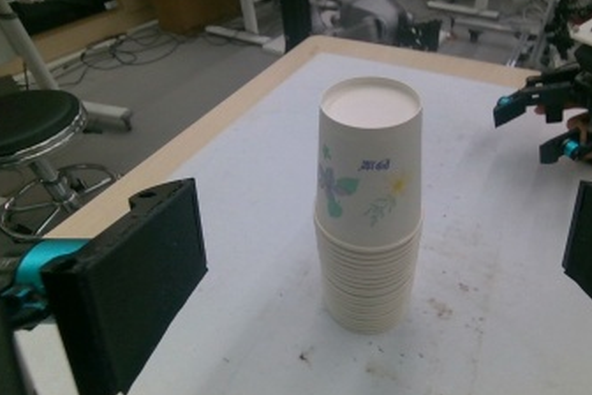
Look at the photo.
Question: What size is the top cup at (369,200) along its longest edge?
Answer: 9.8cm

Question: 12cm of clearance, enough for the top cup at (369,200)? (Y/N)
Answer: Y

Question: Along the viewing direction, how far away is the top cup at (369,200)?
Answer: 20.5cm

